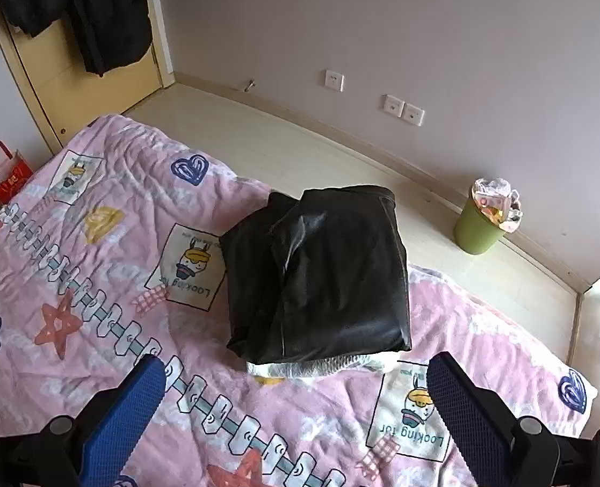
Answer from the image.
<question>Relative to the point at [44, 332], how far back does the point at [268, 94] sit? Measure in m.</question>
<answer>1.105 m</answer>
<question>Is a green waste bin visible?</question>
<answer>yes</answer>
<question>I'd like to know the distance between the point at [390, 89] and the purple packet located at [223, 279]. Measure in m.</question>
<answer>not in this picture</answer>
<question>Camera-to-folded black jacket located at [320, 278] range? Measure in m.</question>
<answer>0.567 m</answer>
